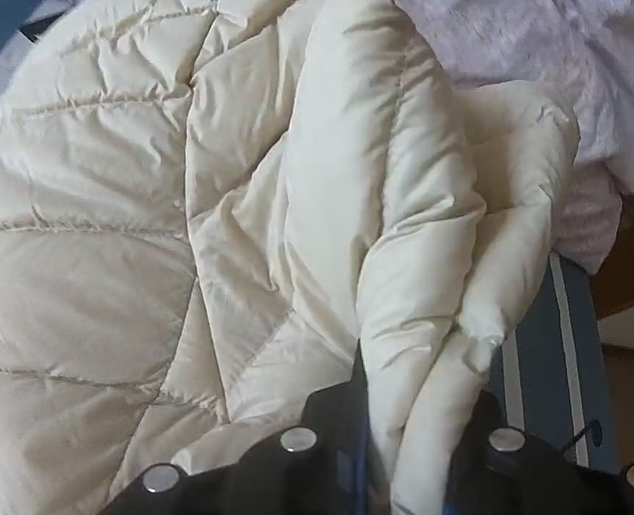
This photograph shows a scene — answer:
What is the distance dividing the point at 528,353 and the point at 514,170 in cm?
41.4

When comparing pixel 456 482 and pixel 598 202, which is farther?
pixel 598 202

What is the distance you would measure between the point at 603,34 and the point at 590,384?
43.8 cm

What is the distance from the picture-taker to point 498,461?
6.9 cm

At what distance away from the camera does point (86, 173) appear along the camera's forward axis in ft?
0.545

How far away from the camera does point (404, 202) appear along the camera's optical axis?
0.097m

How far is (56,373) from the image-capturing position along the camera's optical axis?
0.144m

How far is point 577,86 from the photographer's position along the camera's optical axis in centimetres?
36.1

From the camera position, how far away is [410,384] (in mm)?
85

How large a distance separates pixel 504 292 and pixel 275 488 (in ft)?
0.204

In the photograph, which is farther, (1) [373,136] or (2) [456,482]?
(1) [373,136]

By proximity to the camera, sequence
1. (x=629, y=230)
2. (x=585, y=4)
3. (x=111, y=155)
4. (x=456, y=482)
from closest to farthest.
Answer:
(x=456, y=482) < (x=111, y=155) < (x=585, y=4) < (x=629, y=230)

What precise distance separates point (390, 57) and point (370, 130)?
22 mm

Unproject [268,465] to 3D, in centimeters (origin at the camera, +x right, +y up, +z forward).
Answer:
(-1.0, -3.6, 7.2)

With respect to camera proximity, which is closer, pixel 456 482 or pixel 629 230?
pixel 456 482

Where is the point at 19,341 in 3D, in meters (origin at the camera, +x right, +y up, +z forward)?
(-0.115, -0.032, 0.143)

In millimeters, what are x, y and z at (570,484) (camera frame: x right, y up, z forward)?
(39, -38, 58)

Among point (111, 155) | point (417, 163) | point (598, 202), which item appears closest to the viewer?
point (417, 163)

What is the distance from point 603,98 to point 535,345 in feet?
0.945

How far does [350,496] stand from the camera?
6.9 centimetres

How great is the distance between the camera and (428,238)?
9.3 centimetres

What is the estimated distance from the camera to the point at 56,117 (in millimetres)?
167
